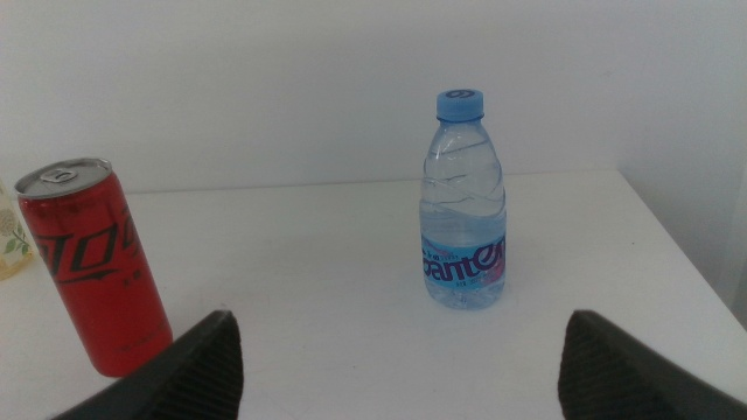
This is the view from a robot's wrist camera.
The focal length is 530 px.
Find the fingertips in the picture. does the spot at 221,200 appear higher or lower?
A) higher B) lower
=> A
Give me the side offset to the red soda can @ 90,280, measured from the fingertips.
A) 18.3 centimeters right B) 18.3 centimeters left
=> B
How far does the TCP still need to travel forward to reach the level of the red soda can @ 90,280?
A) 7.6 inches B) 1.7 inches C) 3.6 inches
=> A
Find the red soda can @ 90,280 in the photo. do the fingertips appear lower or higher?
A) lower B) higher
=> A
